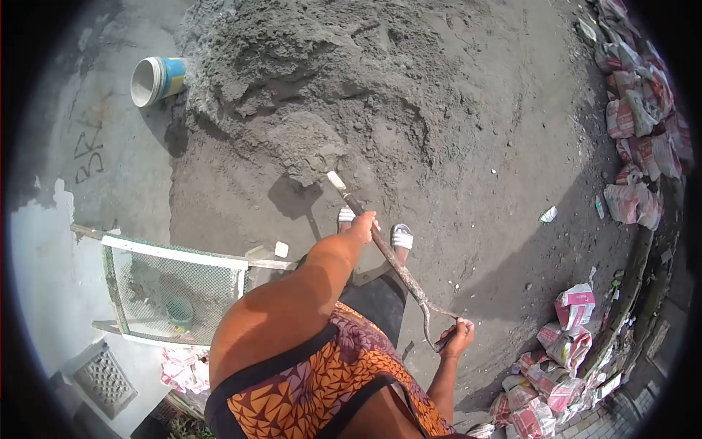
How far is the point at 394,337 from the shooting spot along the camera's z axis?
60.0 centimetres

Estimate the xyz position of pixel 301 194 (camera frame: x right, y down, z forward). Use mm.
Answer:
(-337, -173, 1302)

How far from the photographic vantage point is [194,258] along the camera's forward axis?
1.002 m

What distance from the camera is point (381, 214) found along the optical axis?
1276 mm

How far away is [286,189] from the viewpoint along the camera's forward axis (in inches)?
52.67

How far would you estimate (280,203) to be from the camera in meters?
1.365

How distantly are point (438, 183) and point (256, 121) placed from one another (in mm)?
1129

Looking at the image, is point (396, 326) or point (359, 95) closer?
point (396, 326)

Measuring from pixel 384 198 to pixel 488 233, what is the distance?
69.8cm

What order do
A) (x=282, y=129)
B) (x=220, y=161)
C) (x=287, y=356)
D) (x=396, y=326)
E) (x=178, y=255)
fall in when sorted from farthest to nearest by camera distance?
1. (x=220, y=161)
2. (x=178, y=255)
3. (x=282, y=129)
4. (x=396, y=326)
5. (x=287, y=356)

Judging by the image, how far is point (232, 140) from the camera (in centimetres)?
117.3

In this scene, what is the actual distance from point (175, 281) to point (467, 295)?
1857 mm

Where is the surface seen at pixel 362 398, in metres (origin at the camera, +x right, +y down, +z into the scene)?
(0.003, 0.152, 0.153)

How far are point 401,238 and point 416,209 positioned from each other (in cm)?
18.8

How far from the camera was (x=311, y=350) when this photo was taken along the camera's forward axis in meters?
0.162

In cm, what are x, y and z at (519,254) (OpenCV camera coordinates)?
(109.2, 20.9, 122.6)

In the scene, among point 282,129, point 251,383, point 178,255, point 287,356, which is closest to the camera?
point 251,383

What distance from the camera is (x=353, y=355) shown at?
0.688 feet

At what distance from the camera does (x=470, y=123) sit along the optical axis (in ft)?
3.715

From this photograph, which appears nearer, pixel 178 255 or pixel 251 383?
pixel 251 383

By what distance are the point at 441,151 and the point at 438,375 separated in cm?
108.0

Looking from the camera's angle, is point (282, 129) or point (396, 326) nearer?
point (396, 326)

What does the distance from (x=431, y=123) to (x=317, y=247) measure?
1007 millimetres
